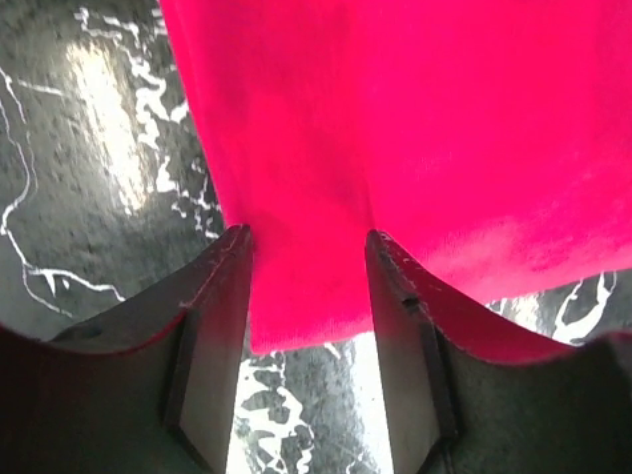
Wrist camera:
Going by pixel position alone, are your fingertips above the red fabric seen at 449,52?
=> No.
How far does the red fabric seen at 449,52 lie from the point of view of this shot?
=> Somewhere near 152 mm.
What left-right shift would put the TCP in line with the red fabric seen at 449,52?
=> Looks like 41 mm to the right.
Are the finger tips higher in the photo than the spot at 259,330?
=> Yes.
